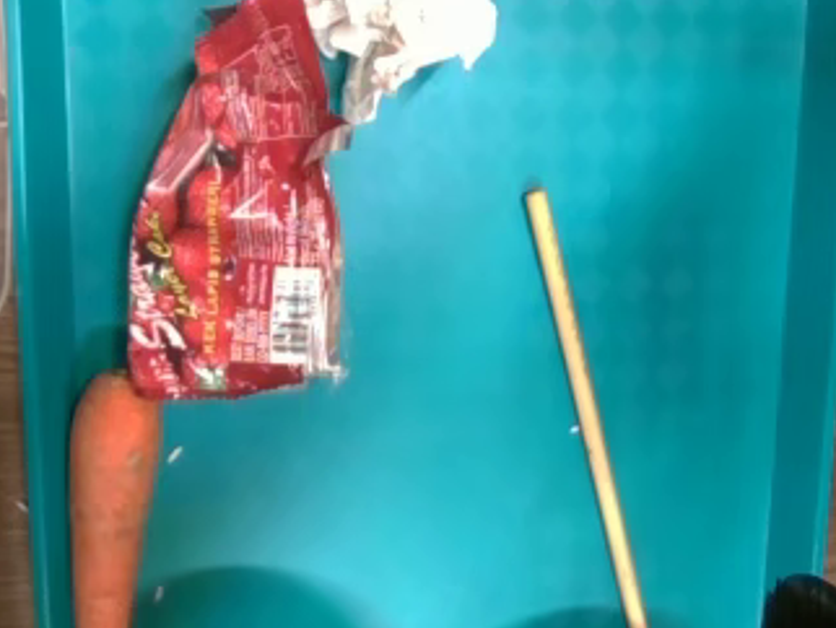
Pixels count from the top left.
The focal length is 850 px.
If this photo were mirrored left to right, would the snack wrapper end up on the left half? no
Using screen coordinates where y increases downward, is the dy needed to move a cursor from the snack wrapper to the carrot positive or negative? positive
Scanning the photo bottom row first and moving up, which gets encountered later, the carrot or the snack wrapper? the snack wrapper
